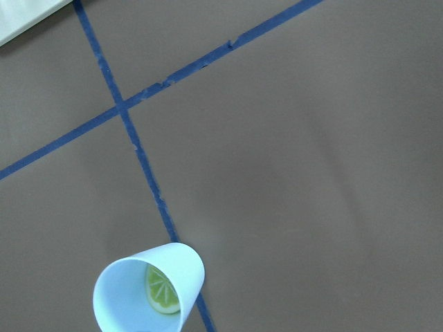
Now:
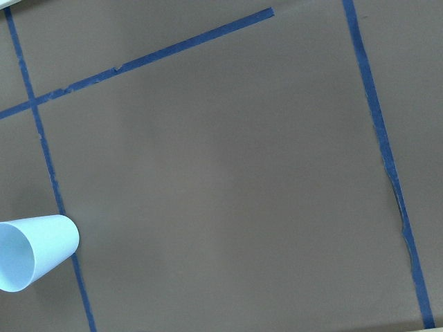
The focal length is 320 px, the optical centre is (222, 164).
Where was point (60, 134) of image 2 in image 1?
[162, 140]
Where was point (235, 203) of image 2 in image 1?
[425, 189]
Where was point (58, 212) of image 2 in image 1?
[170, 240]
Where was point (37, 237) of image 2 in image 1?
[173, 272]
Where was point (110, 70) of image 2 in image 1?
[222, 47]
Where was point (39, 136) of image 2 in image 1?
[134, 147]
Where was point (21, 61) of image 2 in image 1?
[101, 60]
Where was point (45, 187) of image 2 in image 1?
[148, 210]
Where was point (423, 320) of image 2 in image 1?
out of view
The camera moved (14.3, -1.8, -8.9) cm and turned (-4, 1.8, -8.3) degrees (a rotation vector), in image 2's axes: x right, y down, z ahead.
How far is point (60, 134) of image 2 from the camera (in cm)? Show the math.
In image 1: (162, 140)
Lens distortion: small
Corrected for the turn = (162, 140) rotated by (4, -1.8, 8.3) degrees = (157, 108)
Shift in x = 157 - 60 = 97 px
Pixels from centre = 157 - 222 = -65 px
Depth = (focal length · move right - pixels from centre · move ahead) / shift = (320 · 14.3 - (-65) · (-8.9)) / 97 = (4576 - 578.5) / 97 = 3997.5 / 97 = 41.2 cm
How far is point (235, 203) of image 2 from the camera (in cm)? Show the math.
In image 1: (425, 189)
Lens distortion: small
Corrected for the turn = (425, 189) rotated by (4, -1.8, 8.3) degrees = (406, 194)
Shift in x = 406 - 235 = 171 px
Pixels from centre = 406 - 222 = 184 px
Depth = (focal length · move right - pixels from centre · move ahead) / shift = (320 · 14.3 - 184 · (-8.9)) / 171 = (4576 - (-1637.6)) / 171 = 6213.6 / 171 = 36.3 cm
